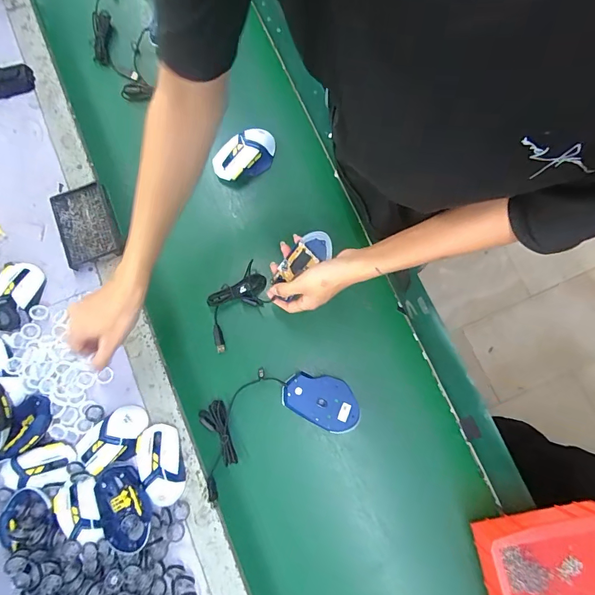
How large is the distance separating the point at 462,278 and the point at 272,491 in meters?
1.132

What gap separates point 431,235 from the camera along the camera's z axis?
43.0 centimetres

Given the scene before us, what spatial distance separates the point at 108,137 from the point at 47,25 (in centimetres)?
28.2

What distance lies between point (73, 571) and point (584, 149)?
0.733 meters

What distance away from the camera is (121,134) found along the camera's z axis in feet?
2.237

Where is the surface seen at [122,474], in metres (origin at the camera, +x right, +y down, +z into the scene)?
(-0.269, 0.271, 0.544)

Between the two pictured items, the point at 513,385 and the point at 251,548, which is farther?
the point at 513,385

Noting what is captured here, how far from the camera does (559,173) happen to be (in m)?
0.251

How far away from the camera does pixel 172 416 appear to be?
22.79 inches

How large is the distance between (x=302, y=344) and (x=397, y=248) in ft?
0.776

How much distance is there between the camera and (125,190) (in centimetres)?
66.2

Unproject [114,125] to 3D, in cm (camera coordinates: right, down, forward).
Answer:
(-34.4, -32.2, 68.4)

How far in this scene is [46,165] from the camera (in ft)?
2.151

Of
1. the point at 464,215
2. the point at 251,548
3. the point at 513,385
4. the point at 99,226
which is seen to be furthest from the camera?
the point at 513,385

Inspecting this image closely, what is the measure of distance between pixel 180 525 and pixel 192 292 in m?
0.359

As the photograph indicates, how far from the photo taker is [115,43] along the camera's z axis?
0.711m

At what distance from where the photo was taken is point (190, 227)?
24.32 inches

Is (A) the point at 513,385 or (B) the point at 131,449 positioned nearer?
(B) the point at 131,449

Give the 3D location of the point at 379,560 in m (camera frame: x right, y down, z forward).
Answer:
(0.126, 0.405, 0.555)

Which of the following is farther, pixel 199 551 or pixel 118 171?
pixel 118 171

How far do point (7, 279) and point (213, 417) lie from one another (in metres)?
0.412

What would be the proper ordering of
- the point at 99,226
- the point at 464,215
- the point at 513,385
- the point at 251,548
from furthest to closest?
the point at 513,385
the point at 99,226
the point at 251,548
the point at 464,215

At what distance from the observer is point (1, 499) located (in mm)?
521
